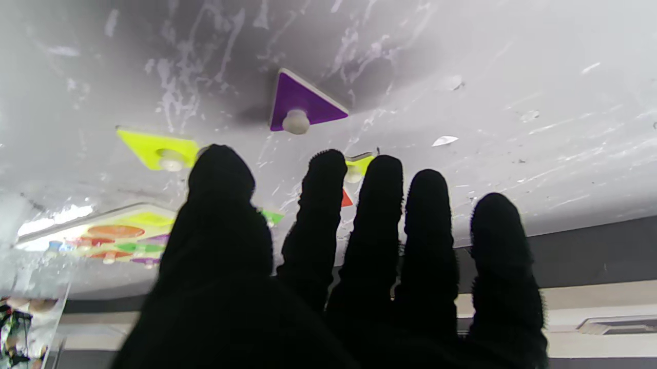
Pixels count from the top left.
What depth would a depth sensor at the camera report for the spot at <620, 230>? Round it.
~17 inches
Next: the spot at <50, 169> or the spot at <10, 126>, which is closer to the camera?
The spot at <10, 126>
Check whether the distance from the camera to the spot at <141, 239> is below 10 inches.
Nope
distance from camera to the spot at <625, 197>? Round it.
~14 inches
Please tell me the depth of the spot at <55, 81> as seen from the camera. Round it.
~5 inches
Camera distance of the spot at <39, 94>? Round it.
~5 inches
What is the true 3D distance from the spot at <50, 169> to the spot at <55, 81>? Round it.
~4 inches
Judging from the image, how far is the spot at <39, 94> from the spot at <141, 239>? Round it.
~10 inches
